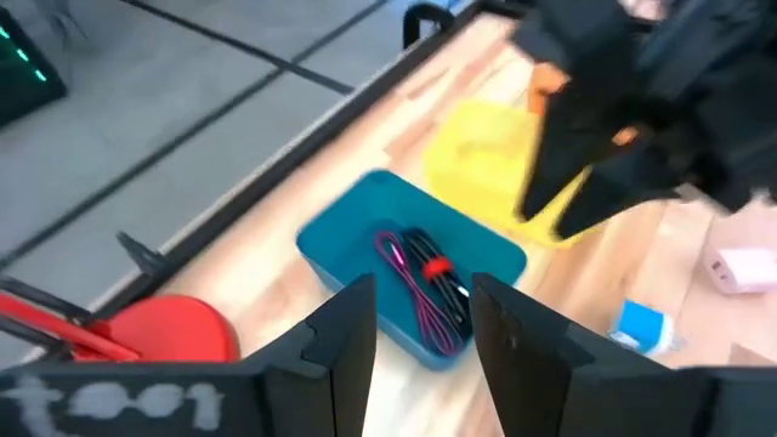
How far must the end effector move forward until its tips are level with the blue bin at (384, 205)? Tell me briefly.
It's 330 mm.
Whether the blue bin is to the gripper's right. Write 1 for yes and 0 for no.
0
